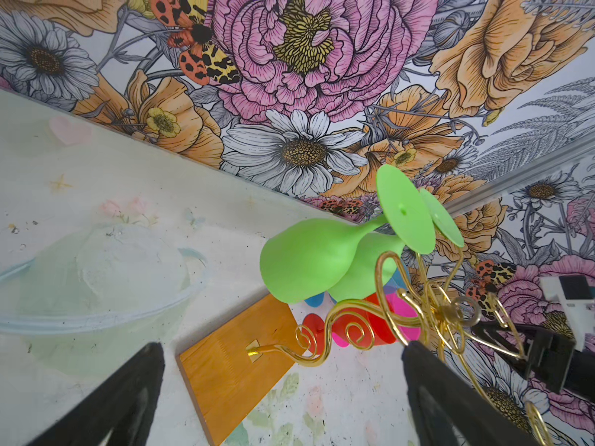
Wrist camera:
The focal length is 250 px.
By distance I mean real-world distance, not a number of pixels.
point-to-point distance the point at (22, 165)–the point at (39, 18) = 180 mm
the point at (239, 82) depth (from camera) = 409 mm
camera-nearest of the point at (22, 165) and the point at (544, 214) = The point at (22, 165)
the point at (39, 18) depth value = 297 mm
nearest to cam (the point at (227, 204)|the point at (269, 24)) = The point at (269, 24)
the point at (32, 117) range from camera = 349 mm
